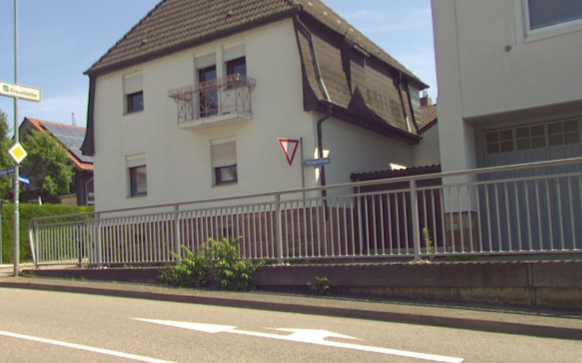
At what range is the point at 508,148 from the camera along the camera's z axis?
53.5 feet

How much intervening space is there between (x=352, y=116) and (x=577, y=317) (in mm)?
10949

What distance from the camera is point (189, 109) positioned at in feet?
63.5

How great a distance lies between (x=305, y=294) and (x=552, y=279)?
3.77 metres

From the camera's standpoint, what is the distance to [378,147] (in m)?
21.5

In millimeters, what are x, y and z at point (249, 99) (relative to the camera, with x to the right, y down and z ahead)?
(-1274, -2369, 18190)

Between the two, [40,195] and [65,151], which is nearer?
[65,151]

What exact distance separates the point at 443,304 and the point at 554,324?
177 centimetres

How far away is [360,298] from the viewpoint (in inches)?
392

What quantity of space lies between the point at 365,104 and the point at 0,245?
19.0 m

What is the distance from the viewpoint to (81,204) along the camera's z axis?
120ft

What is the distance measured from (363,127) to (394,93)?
4.61m

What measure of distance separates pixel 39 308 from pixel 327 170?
31.1 feet

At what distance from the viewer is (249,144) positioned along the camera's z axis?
18.1 meters

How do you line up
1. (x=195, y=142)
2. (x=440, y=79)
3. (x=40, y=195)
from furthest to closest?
1. (x=40, y=195)
2. (x=195, y=142)
3. (x=440, y=79)

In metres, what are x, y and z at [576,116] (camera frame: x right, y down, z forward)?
(6.58, -1.48, 15.61)

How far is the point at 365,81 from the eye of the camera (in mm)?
21350

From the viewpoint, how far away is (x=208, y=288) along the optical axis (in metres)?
11.5

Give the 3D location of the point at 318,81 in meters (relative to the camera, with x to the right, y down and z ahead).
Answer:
(0.72, -2.73, 17.59)

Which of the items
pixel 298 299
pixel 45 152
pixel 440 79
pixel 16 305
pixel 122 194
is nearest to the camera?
pixel 298 299

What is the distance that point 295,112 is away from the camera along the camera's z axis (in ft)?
57.3

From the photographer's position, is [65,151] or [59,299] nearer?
[59,299]

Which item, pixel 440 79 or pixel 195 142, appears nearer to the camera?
pixel 440 79
